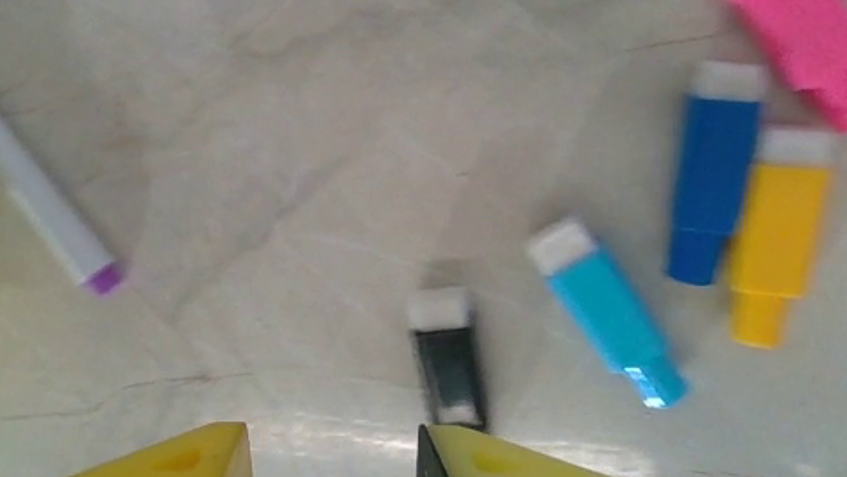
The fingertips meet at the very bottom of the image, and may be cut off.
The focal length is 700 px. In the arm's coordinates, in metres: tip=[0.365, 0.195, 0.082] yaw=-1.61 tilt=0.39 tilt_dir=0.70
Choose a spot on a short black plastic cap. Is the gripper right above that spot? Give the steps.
Short black plastic cap: at (449, 359)
Going straight down, the gripper lands at: (415, 301)
Error right in the picture ≈ 0.008 m
Error up in the picture ≈ -0.010 m
Picture right, in the arm's axes = (cos(yaw), sin(yaw)) = (cos(-1.61), sin(-1.61)) = (-0.039, -0.999)
Picture up, in the arm's axes = (-sin(yaw), cos(yaw)) = (0.999, -0.039)
Move = error right · picture right + error up · picture up = 0.008 · (-0.039, -0.999) + (-0.010) · (0.999, -0.039) = (-0.010, -0.008) m
Target = tip + move = (0.365, 0.195) + (-0.010, -0.008) = (0.355, 0.187) m
Distance to move = √((-0.010)² + (-0.008)²) = 0.013 m
Lined up (within 0.02 m)? 0.013 < 0.02, so yes
